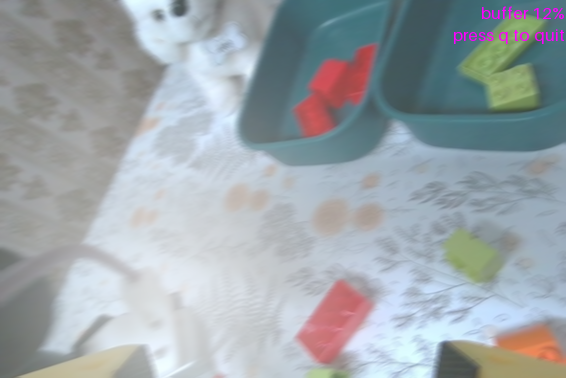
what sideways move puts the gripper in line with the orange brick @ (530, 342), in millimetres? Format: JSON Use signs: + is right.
{"right_mm": 142}
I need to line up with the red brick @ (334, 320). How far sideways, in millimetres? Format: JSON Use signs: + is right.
{"right_mm": 36}
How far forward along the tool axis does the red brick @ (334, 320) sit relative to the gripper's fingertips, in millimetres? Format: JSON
{"estimate_mm": 171}
